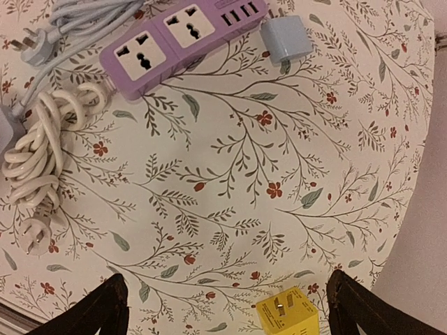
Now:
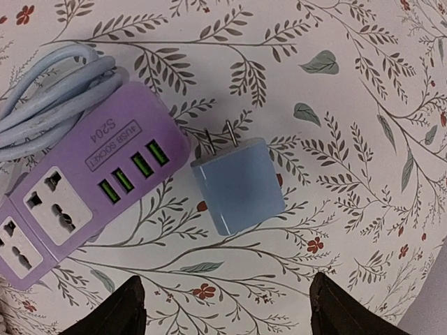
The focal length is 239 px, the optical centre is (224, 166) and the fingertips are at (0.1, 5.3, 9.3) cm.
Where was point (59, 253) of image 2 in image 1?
[183, 53]
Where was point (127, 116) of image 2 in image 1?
out of view
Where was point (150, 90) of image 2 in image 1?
out of view
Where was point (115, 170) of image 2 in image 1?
[231, 10]
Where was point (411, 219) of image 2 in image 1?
[393, 107]
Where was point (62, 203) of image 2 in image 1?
[195, 22]
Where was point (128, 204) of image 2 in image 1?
[236, 27]
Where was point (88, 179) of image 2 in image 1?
[215, 12]
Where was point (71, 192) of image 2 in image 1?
[203, 17]
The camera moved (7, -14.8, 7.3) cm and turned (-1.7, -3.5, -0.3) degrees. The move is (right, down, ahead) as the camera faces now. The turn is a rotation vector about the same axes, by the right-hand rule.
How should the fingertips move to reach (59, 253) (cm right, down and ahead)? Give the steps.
Same point in image 1: (183, 53)
Lens distortion: too large to triangulate
Depth by eye: about 10.6 cm
Right of the camera: about -9.3 cm
Down from the camera: about 4.9 cm
From the fingertips = (right, down, depth) - fingertips = (-9.3, 4.9, 10.6) - (0.1, 5.3, 9.3) = (-9.4, -0.4, 1.3) cm
Between the fingers? no
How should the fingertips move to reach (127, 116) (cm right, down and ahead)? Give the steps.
Same point in image 1: out of view, so can't triangulate
Depth by eye: about 10.2 cm
Right of the camera: about -4.5 cm
Down from the camera: about -2.3 cm
From the fingertips = (right, down, depth) - fingertips = (-4.5, -2.3, 10.2) - (0.1, 5.3, 9.3) = (-4.6, -7.6, 0.9) cm
Between the fingers? no
